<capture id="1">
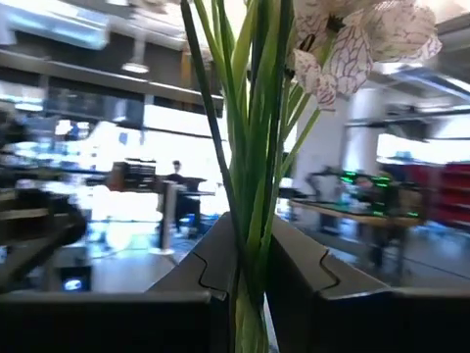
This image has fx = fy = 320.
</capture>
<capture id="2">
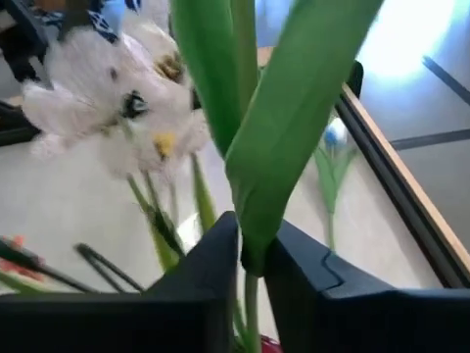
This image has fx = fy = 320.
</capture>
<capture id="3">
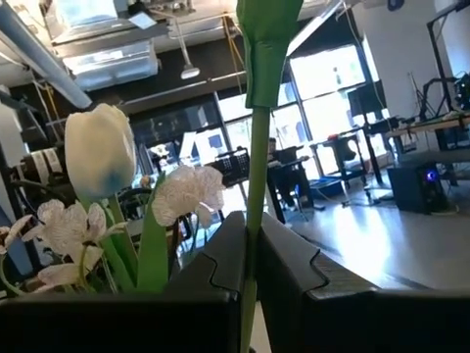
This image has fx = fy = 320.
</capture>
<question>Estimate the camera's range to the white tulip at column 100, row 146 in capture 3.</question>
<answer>Looks like 0.15 m.</answer>
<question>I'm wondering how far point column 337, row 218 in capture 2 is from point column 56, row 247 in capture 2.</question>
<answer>Estimated: 0.35 m.</answer>
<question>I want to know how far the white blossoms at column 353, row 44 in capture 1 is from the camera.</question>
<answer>Depth: 0.10 m.</answer>
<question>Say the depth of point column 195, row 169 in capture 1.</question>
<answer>That's 4.95 m.</answer>
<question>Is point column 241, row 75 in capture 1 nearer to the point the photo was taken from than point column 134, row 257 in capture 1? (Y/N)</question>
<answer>Y</answer>
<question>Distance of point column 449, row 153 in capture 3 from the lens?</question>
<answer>That's 2.96 m.</answer>
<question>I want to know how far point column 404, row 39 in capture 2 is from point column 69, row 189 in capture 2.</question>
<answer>Best guess: 2.51 m.</answer>
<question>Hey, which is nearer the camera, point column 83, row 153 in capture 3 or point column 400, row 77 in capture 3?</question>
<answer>The closer one is point column 83, row 153 in capture 3.</answer>
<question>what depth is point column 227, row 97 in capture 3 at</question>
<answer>Its depth is about 4.89 m.</answer>
